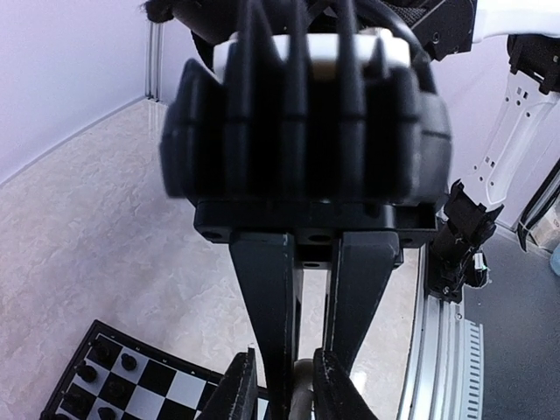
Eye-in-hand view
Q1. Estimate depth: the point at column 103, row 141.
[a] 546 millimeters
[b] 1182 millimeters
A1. a

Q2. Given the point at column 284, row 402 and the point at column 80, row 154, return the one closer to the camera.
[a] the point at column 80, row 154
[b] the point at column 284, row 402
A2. b

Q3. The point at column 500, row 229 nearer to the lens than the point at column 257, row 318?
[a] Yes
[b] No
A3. b

